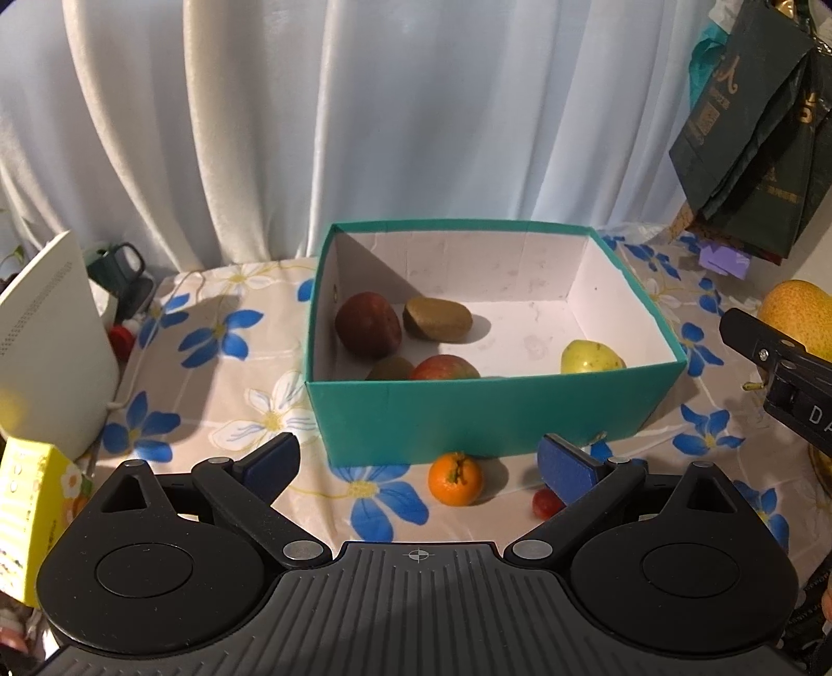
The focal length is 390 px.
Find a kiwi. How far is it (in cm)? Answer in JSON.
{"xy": [438, 319], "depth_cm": 38.0}
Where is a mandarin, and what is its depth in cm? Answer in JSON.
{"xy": [455, 479], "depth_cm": 26.1}
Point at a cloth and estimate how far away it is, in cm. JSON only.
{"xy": [208, 333], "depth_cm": 40.2}
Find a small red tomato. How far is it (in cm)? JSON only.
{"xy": [544, 503], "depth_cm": 26.3}
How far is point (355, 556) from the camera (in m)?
0.059
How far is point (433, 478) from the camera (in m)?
0.269
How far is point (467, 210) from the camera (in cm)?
54.4
